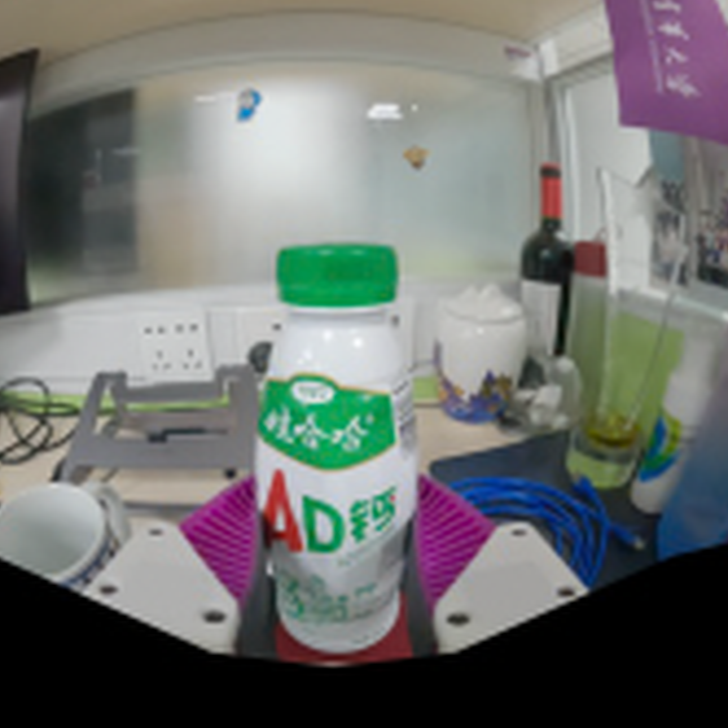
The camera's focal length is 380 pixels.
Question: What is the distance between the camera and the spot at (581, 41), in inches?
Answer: Around 10.9 in

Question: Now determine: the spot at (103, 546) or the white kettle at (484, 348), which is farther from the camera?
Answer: The white kettle at (484, 348)

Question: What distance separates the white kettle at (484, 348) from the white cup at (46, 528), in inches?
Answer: Around 14.5 in

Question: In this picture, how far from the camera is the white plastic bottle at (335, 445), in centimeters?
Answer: Around 9.6 cm

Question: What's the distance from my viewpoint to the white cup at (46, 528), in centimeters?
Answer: Around 13.4 cm

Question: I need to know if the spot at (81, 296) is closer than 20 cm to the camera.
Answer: No

